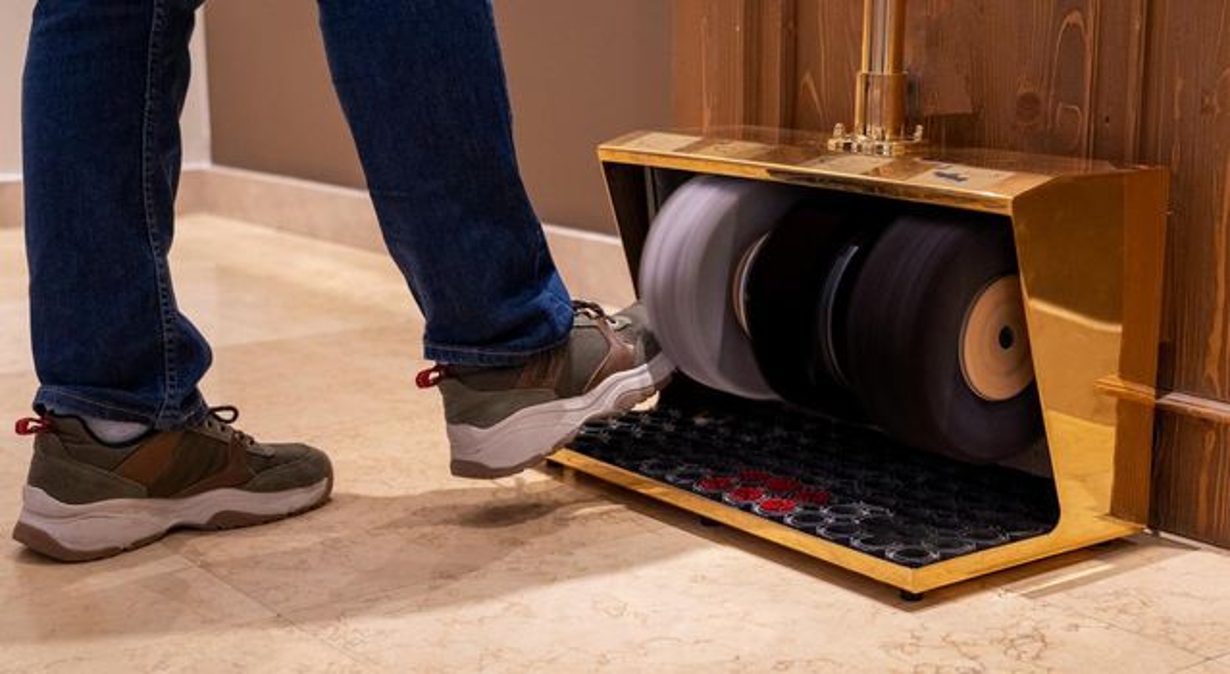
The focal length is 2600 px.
lens-to-sneaker at (156,484) distance: 232 cm
the shoe sole at (149,518) distance from the studded rubber mat at (828,478): 63 cm
distance between the black polishing disc at (932,334) and the sneaker at (156,484): 70 cm
depth of the gold metal housing: 221 cm
the black polishing disc at (932,334) observed depth: 223 cm
the studded rubber mat at (828,478) camera range: 243 cm
